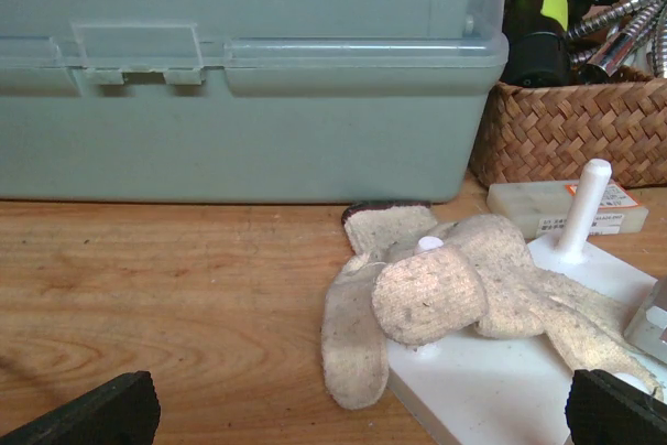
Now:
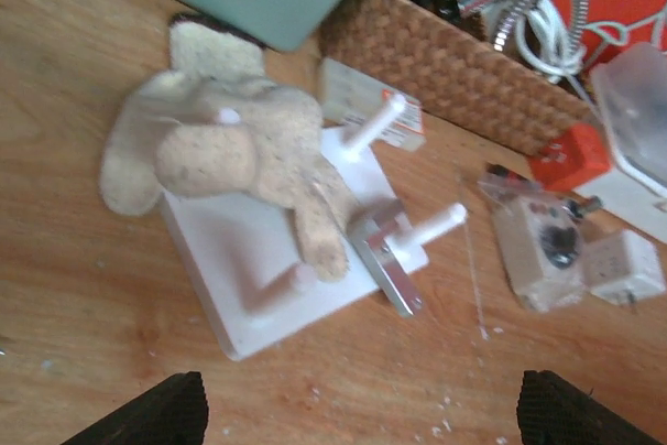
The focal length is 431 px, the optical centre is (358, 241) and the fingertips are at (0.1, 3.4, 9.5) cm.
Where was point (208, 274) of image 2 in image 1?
out of view
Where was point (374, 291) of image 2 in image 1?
out of view
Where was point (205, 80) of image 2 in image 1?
[389, 249]
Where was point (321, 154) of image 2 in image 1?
[539, 268]
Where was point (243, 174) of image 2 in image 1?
[471, 297]
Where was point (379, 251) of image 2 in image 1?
out of view
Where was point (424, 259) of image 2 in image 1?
out of view
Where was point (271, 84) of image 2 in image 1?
[451, 224]
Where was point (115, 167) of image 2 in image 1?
[335, 360]
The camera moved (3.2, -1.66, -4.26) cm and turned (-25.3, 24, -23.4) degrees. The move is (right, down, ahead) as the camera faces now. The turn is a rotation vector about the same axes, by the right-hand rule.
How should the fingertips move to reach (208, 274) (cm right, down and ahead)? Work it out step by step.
In image 1: out of view, so can't triangulate
Estimated depth ≈ 22.4 cm
Right of the camera = (x - centre x) * depth / focal length = (208 - 358) * 22.4 / 431 = -7.8 cm
Down from the camera = (y - centre y) * depth / focal length = (274 - 241) * 22.4 / 431 = 1.7 cm
From the fingertips = (right, down, depth) - fingertips = (-7.8, 1.7, 22.4) - (0.1, 3.4, 9.5) = (-7.9, -1.7, 12.9) cm
Is that point where the fingertips would close? no
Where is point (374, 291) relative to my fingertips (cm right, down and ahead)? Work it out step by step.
In image 1: out of view, so can't triangulate
Estimated depth ≈ 30.0 cm
Right of the camera = (x - centre x) * depth / focal length = (374 - 358) * 30.0 / 431 = 1.1 cm
Down from the camera = (y - centre y) * depth / focal length = (291 - 241) * 30.0 / 431 = 3.5 cm
From the fingertips = (right, down, depth) - fingertips = (1.1, 3.5, 30.0) - (0.1, 3.4, 9.5) = (1.0, 0.1, 20.5) cm
Is that point where the fingertips would close? no
